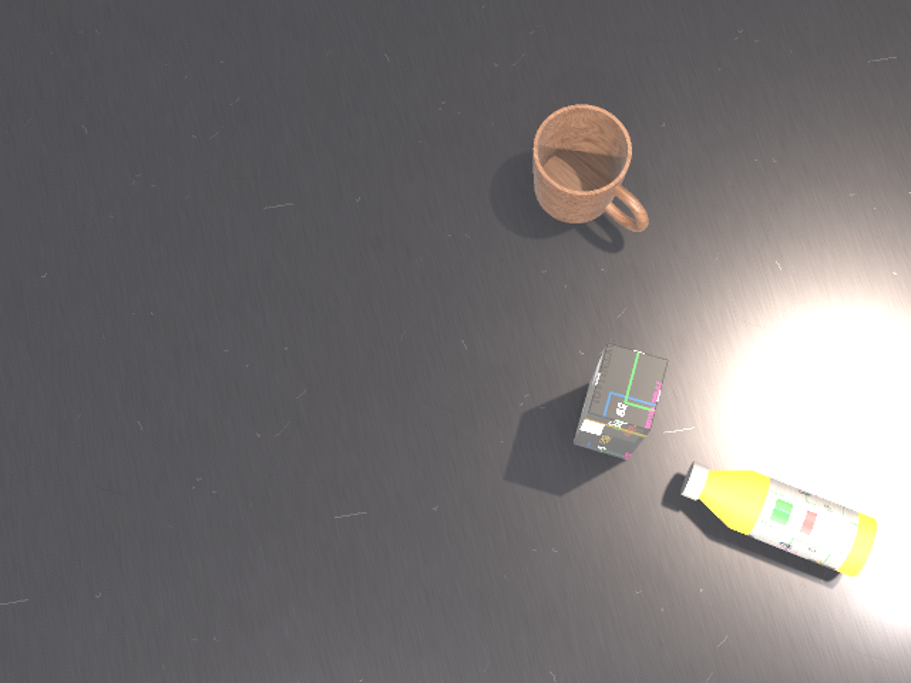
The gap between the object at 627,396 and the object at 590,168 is 5.2 in.
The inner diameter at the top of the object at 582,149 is 3.0 in.
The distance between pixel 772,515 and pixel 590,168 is 13.9 in.
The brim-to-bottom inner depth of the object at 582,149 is 3.0 in.
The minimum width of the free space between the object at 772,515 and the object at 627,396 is 2.0 in.
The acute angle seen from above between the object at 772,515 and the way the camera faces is 65°.
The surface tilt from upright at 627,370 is 90°.
